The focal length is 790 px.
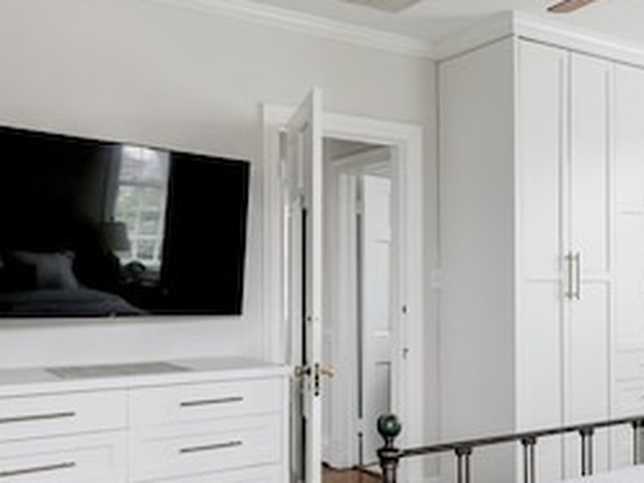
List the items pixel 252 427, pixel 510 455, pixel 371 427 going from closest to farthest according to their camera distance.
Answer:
pixel 252 427
pixel 510 455
pixel 371 427

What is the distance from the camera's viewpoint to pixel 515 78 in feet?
13.0

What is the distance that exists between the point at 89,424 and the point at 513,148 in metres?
2.38

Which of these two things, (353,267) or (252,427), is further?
(353,267)

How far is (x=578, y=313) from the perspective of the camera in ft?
13.6

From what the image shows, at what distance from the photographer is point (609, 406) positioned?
4.22m

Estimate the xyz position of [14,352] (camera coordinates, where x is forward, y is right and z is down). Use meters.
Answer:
(3.22, -1.24, 0.46)

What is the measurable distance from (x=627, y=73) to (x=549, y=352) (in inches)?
65.8

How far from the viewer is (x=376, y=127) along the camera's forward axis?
4228mm

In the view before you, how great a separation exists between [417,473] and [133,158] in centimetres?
233

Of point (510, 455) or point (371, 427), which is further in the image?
point (371, 427)

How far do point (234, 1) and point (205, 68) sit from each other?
1.15 feet

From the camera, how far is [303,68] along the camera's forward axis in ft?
13.2

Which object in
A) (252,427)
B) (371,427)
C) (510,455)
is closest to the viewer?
(252,427)

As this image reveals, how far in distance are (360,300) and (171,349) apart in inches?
80.0

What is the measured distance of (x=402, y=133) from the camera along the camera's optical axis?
4.32m

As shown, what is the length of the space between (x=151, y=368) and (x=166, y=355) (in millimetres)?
304

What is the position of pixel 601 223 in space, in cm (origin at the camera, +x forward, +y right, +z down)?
(427, 153, -9)

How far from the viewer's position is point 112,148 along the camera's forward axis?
10.5 feet

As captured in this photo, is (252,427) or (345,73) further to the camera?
(345,73)

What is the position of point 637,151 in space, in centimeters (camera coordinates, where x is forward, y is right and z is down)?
(445, 180, -51)

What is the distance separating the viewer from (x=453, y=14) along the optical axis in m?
3.95

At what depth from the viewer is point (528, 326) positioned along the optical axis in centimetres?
391
